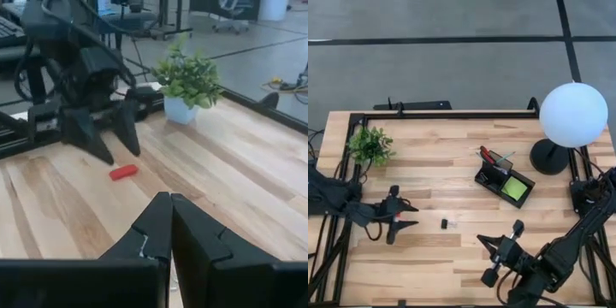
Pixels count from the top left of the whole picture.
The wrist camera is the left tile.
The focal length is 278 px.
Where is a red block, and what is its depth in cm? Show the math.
Pixel: (124, 172)
Endpoints: (110, 176), (137, 167)
Size in pixels = √((137 - 110)² + (176 - 167)²) = 28 px
Actual size ≈ 5.3 cm
Depth = focal length × actual size / size in pixels = 278 × 5.3 / 28 = 52.6 cm
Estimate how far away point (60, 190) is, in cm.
46.5
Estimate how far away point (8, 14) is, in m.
1.19
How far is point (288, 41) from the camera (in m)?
4.41
